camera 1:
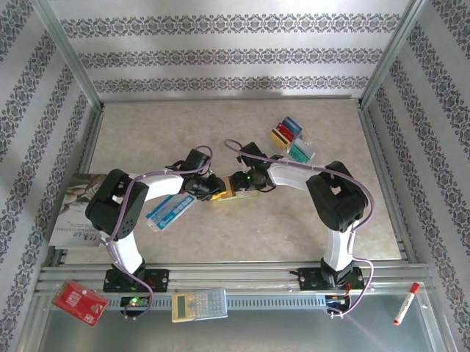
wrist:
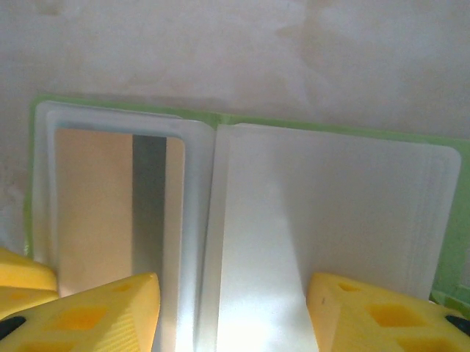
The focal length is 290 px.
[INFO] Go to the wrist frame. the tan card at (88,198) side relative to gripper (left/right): left
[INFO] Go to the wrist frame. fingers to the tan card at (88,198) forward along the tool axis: 2.1 centimetres
